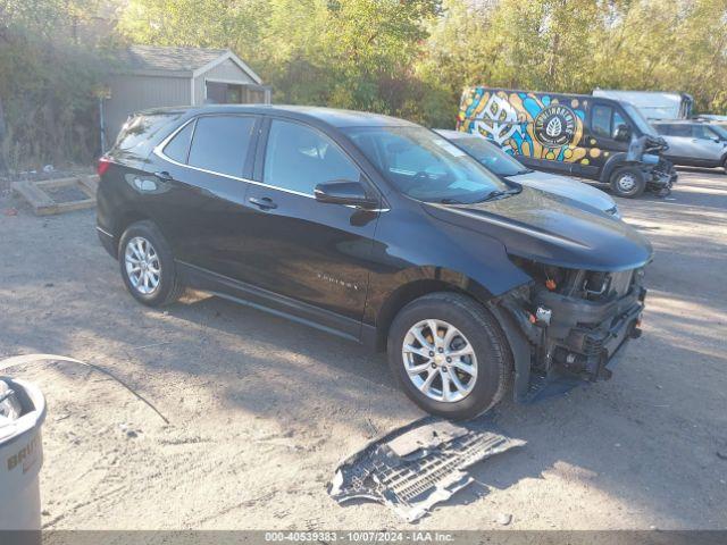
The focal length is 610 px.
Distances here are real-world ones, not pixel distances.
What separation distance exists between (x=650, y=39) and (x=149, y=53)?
1027 inches

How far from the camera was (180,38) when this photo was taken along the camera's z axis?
23609 mm

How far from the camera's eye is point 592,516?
3.02 meters

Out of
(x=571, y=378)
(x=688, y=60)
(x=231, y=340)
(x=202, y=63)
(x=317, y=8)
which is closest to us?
(x=571, y=378)

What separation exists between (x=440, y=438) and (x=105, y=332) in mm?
2896

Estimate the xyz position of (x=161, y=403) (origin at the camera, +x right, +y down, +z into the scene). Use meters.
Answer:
(-1.27, 0.83, 3.85)

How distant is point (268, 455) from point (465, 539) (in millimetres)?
1168

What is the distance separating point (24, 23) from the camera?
13500 millimetres

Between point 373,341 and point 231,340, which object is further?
point 231,340

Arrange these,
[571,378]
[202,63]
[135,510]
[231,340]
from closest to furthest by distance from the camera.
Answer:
[135,510] → [571,378] → [231,340] → [202,63]

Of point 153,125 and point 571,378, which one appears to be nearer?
point 571,378

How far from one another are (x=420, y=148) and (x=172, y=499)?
9.96ft

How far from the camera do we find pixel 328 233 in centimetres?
411

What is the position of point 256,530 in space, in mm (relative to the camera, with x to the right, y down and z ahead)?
(-493, 1186, 2797)

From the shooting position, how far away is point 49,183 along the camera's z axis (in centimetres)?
972

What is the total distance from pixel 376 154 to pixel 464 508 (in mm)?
2331

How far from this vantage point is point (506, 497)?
311 cm

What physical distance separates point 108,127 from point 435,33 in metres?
15.7

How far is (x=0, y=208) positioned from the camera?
8969mm

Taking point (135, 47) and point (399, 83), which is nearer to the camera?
point (135, 47)

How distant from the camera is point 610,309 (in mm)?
3617

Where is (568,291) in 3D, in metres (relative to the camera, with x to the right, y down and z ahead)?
(1.19, 0.11, 3.53)

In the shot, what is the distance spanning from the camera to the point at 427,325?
3.75 meters
